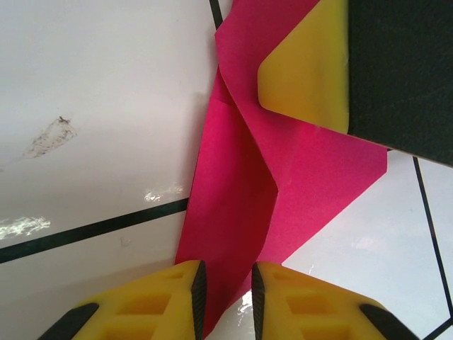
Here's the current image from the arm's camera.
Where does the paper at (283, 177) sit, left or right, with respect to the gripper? Right.
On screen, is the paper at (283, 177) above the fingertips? Yes.
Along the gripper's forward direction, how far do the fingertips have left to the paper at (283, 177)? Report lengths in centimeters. 2.8 centimeters.
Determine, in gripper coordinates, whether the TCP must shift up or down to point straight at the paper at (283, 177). Up.
